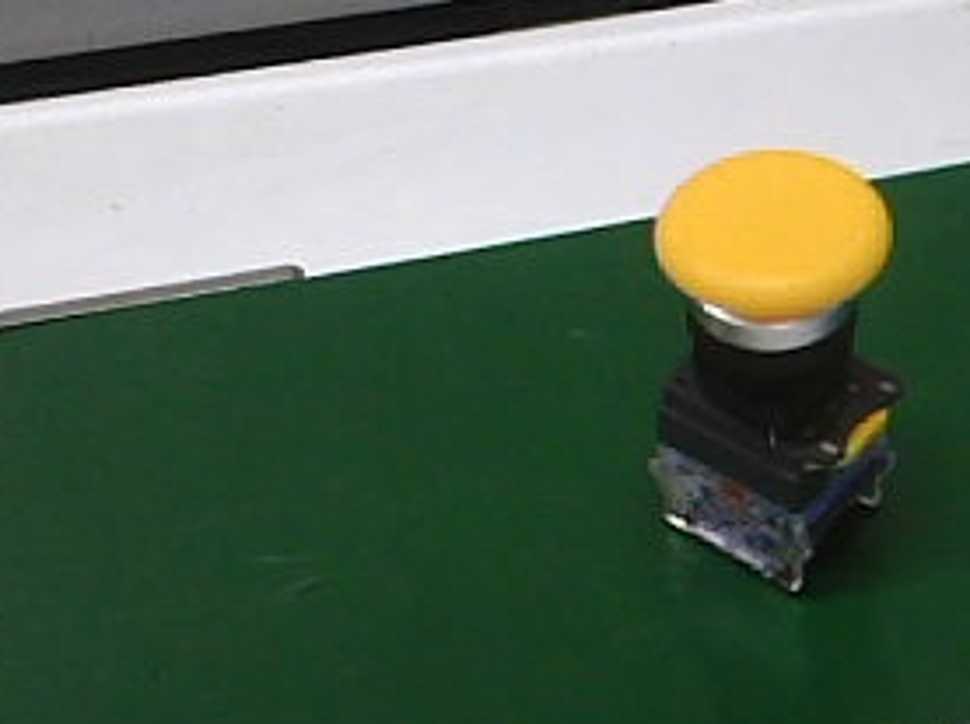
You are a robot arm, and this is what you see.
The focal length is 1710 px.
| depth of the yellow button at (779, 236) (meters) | 0.27 |
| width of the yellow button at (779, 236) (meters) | 0.04 |
